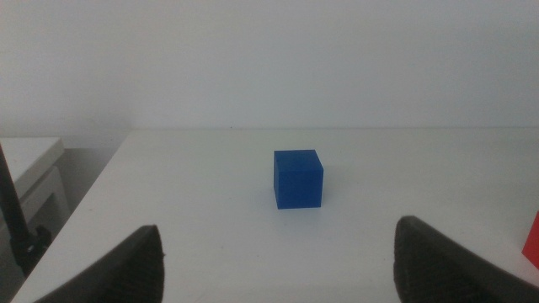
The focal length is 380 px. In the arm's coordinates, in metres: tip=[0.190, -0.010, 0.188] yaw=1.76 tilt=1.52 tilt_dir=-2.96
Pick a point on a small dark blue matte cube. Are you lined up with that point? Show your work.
Small dark blue matte cube: at (298, 169)
Spot straight below the gripper: below the picture
Offset right in the picture ≈ 0.030 m
Offset up in the picture ≈ 0.270 m
Picture right, in the arm's axes = (cos(yaw), sin(yaw)) = (cos(1.76), sin(1.76)) = (-0.188, 0.982)
Picture up, in the arm's axes = (-sin(yaw), cos(yaw)) = (-0.982, -0.188)
Move = offset right × picture right + offset up × picture up = 0.030 × (-0.188, 0.982) + 0.270 × (-0.982, -0.188) = (-0.271, -0.021) m
Goal = tip + move = (0.190, -0.010) + (-0.271, -0.021) = (-0.081, -0.031) m
Length of the move = √((-0.271)² + (-0.021)²) = 0.272 m
Lined up (within 0.02 m)? 0.272 ≥ 0.02, so no
